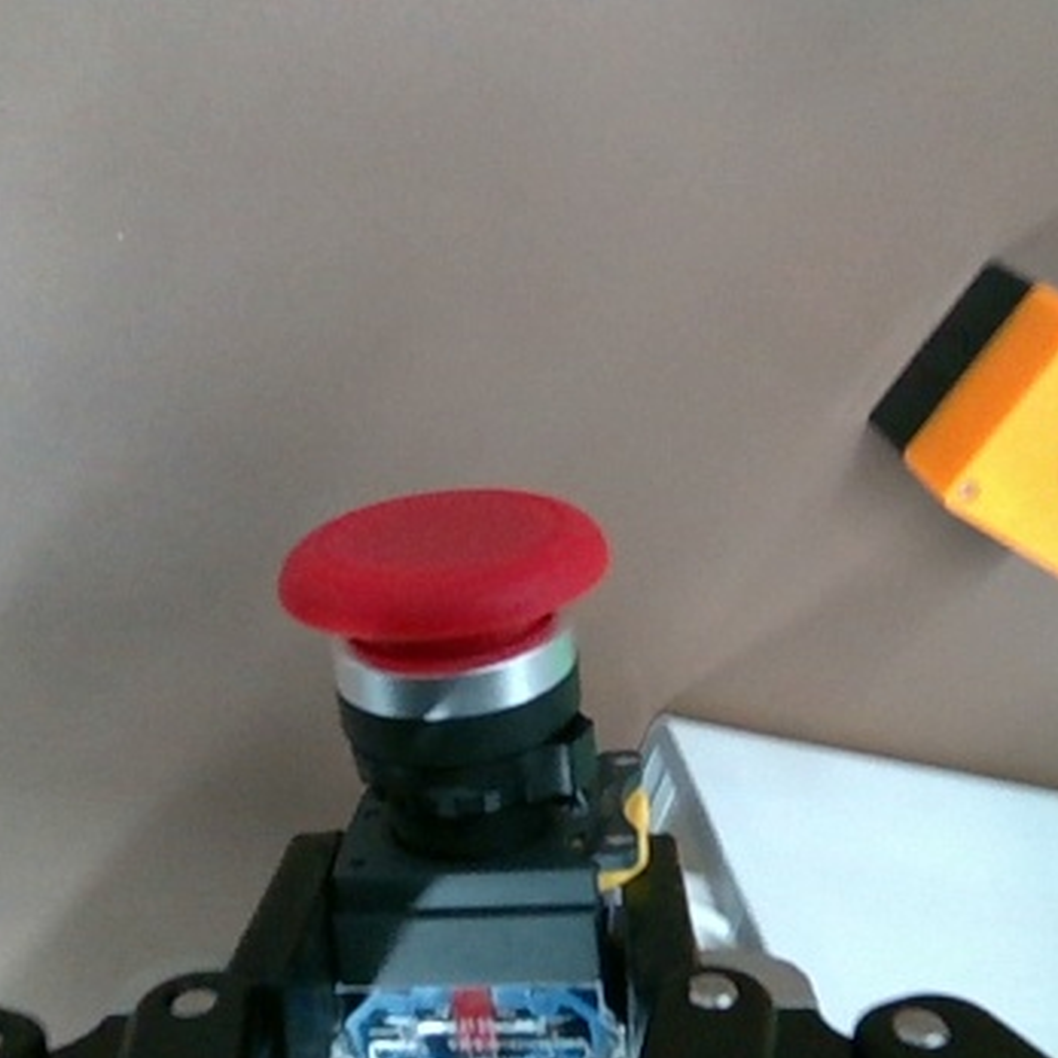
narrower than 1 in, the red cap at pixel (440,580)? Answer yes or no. no
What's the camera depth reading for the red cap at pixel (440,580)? 5.5 in
